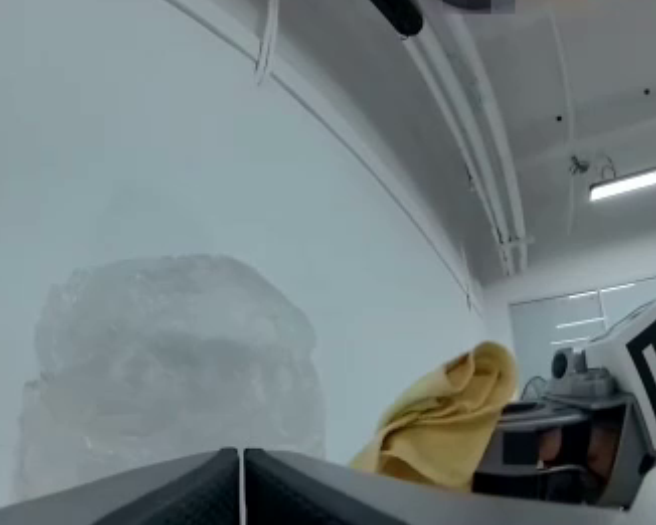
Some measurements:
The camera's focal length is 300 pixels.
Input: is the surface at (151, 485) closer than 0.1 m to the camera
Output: yes
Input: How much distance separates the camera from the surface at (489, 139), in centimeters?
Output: The camera is 191.3 cm from the surface at (489, 139).
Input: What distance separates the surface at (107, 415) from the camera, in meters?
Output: Maybe 0.142 m.
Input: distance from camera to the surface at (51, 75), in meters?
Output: Around 0.326 m.
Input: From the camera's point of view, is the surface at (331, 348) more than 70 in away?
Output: no
